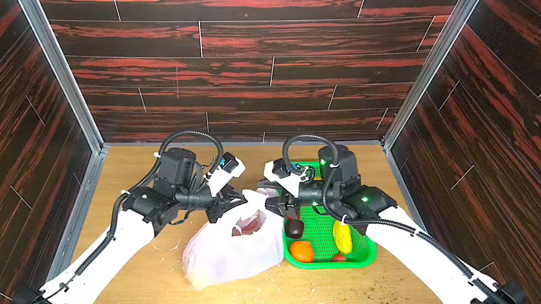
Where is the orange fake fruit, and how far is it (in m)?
(302, 251), 0.867 m
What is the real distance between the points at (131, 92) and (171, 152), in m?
0.568
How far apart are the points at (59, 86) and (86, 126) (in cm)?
18.9
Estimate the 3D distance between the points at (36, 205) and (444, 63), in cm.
129.8
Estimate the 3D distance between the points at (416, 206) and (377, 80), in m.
0.469
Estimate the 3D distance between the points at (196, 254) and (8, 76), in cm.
65.3
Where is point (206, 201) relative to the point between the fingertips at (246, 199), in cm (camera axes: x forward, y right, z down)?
-7.5, -9.0, 0.0
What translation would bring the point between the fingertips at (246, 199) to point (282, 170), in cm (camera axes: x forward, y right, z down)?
-12.9, 6.0, -6.5
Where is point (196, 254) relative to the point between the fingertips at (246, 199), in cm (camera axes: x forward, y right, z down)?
2.5, -12.0, 13.7
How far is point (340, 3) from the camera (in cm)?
82.5
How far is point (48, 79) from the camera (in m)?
0.932
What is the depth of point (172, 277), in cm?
89.0
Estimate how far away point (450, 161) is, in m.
0.904
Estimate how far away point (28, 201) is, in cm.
83.9
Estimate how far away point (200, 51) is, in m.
0.928
